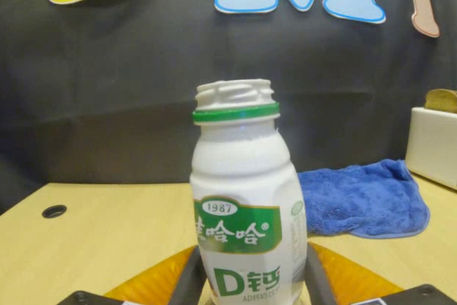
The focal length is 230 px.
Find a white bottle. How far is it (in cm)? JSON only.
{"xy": [247, 202], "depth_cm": 9.1}
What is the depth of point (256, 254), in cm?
9.4
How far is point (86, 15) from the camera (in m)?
0.330
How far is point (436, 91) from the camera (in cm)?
38.7
